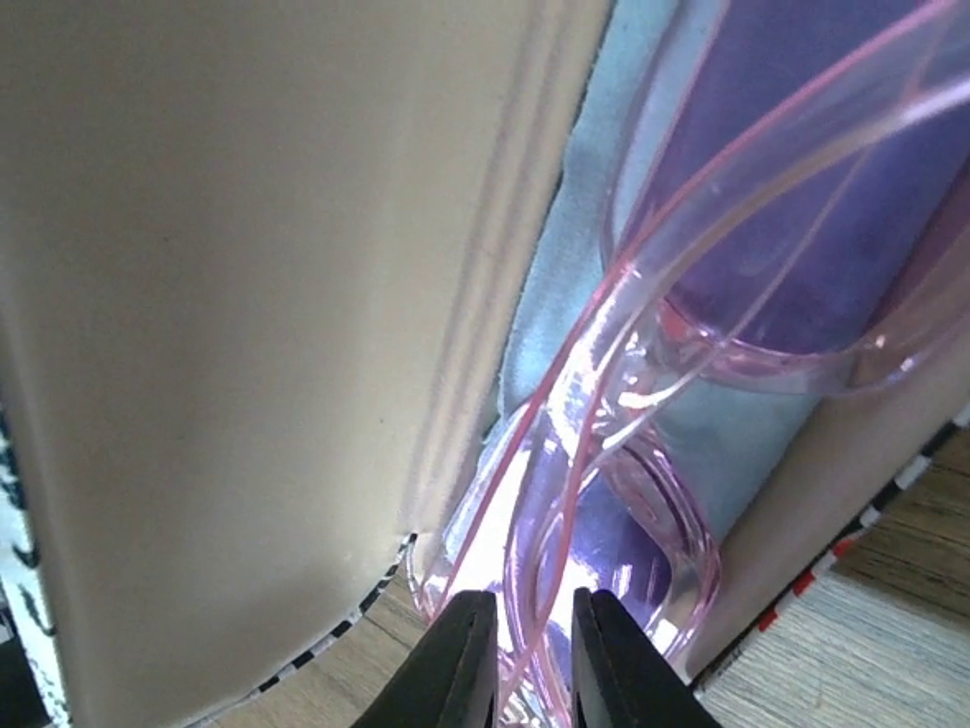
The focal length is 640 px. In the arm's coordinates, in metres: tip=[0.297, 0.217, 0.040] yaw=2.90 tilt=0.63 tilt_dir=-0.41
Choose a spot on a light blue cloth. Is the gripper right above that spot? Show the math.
Light blue cloth: at (727, 435)
Spot straight below the gripper: (610, 557)
Error right in the picture: about 0.016 m
Error up in the picture: about 0.024 m
Picture right, in the arm's axes = (cos(yaw), sin(yaw)) = (cos(2.90), sin(2.90)) = (-0.971, 0.239)
Picture up, in the arm's axes = (-sin(yaw), cos(yaw)) = (-0.239, -0.971)
Move = error right * picture right + error up * picture up = 0.016 * (-0.971, 0.239) + 0.024 * (-0.239, -0.971) = (-0.021, -0.019) m
Target = tip + move = (0.297, 0.217) + (-0.021, -0.019) = (0.276, 0.198) m
Distance to move = sqrt((-0.021)^2 + (-0.019)^2) = 0.028 m
Lined up (within 0.02 m)? 0.028 >= 0.02, so no
